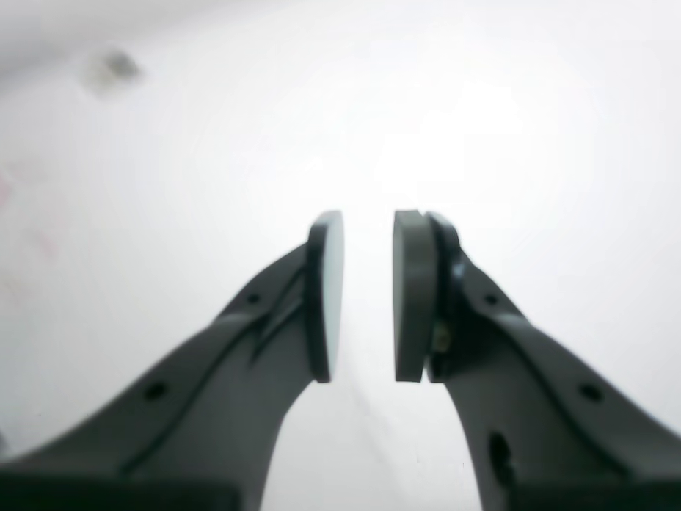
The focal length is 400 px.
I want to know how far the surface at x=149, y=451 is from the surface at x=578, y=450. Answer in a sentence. They're about 5.7 centimetres apart.
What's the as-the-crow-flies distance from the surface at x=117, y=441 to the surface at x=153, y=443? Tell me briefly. Straight line: 0.5 centimetres.
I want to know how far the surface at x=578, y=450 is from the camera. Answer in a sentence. That's 5.1 centimetres.
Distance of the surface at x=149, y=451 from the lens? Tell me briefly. 5.3 centimetres, roughly.
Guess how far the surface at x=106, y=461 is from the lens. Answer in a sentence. The camera is 5.1 centimetres from the surface at x=106, y=461.
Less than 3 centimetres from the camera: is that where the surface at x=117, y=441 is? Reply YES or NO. NO
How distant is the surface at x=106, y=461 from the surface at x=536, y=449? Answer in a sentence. I'd say 6.1 centimetres.
